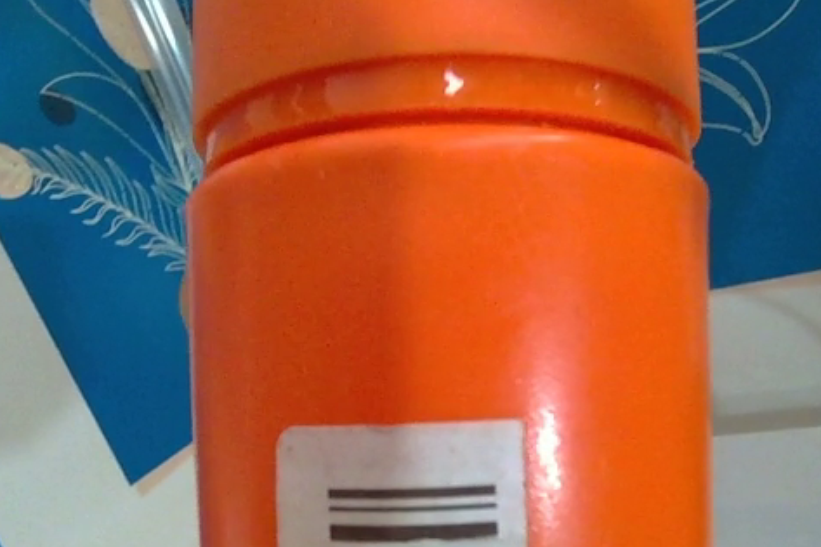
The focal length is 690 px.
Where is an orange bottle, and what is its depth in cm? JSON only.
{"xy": [452, 202], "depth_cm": 5.1}
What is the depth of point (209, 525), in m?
0.060
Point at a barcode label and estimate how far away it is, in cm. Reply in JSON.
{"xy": [401, 518], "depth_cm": 5.2}
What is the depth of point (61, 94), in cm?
66.8
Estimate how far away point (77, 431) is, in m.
0.633
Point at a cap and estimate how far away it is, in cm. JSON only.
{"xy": [278, 16], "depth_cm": 5.4}
